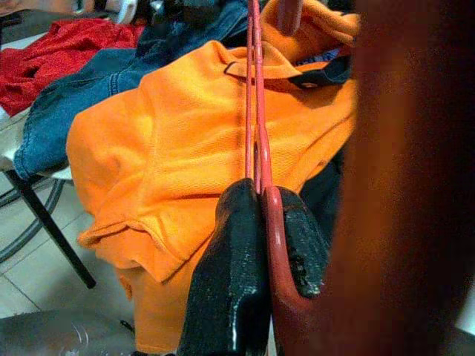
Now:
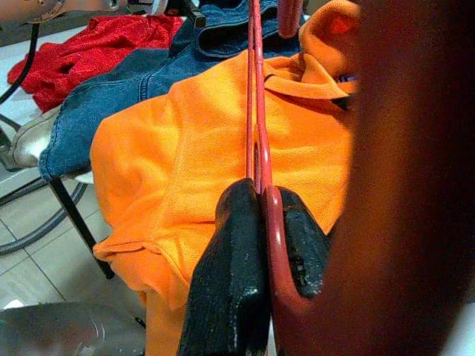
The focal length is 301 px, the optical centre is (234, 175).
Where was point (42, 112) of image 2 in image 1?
[10, 116]
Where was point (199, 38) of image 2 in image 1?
[164, 37]
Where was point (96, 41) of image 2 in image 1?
[60, 45]
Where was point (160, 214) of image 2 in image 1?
[141, 194]
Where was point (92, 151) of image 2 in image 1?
[68, 145]
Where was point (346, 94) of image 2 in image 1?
[301, 73]
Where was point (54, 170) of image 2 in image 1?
[30, 167]
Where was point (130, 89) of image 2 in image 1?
[101, 86]
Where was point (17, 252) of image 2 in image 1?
out of view
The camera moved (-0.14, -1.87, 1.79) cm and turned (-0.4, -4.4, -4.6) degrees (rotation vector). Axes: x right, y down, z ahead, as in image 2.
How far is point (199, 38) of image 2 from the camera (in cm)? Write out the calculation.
Same point in image 1: (164, 37)
Lens distortion: small
Corrected for the turn = (164, 37) rotated by (0.4, 4.4, 4.6) degrees = (199, 32)
Parallax in y = 32 - 38 = -6 px, too small to triangulate
Depth by eye: about 33.3 cm
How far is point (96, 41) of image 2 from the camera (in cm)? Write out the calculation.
Same point in image 1: (60, 45)
Lens distortion: small
Corrected for the turn = (60, 45) rotated by (0.4, 4.4, 4.6) degrees = (100, 35)
Parallax in y = 35 - 41 = -6 px, too small to triangulate
Depth by eye: about 50.9 cm
